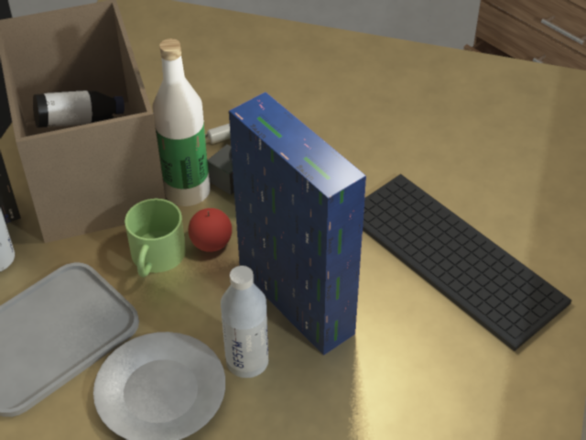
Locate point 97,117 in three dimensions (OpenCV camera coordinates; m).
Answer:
(-0.320, -0.167, 1.654)

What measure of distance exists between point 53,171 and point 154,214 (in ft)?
0.569

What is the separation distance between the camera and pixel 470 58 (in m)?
1.919

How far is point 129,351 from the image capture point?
4.769 feet

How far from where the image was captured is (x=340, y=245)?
130.4 cm

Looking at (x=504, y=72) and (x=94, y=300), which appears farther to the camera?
(x=504, y=72)

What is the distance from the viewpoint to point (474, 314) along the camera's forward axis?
4.906 feet

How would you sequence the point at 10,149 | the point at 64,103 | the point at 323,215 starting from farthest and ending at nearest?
the point at 10,149
the point at 64,103
the point at 323,215

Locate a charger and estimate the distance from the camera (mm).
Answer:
(218, 134), 1748 mm

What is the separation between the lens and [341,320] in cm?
143.3

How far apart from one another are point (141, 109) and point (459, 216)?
0.534 m

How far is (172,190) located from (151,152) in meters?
0.117

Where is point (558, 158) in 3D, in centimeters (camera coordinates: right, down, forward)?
(45.7, -10.6, 173.5)

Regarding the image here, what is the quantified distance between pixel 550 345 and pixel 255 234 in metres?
0.460

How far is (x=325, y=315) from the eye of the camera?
4.570ft

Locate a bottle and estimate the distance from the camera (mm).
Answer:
[244,324], 1345 mm

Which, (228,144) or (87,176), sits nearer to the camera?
(87,176)

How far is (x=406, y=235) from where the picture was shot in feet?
5.236

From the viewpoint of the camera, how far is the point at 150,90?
1862mm
